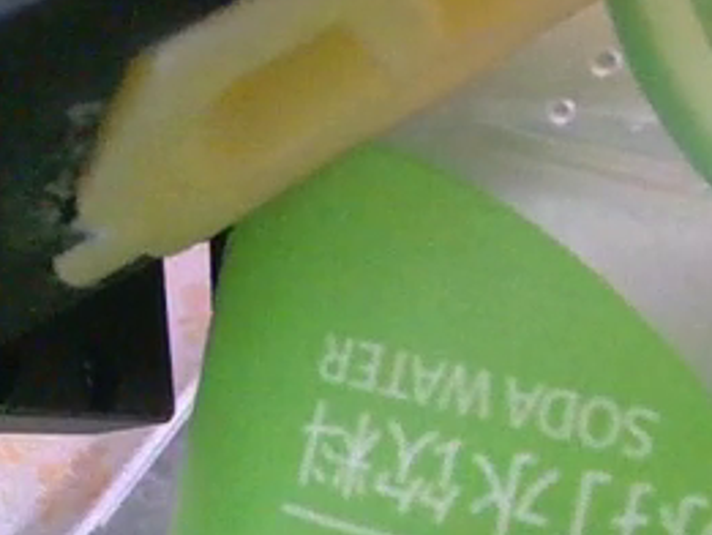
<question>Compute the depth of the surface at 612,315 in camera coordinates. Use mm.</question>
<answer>Maybe 57 millimetres.</answer>
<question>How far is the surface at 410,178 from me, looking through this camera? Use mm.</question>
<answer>Roughly 61 millimetres from the viewpoint.</answer>
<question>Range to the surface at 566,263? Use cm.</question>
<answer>Depth: 5.8 centimetres.</answer>
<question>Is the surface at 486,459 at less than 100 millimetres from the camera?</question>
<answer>Yes</answer>
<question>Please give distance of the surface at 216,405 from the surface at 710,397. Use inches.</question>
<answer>Best guess: 1.1 inches.</answer>
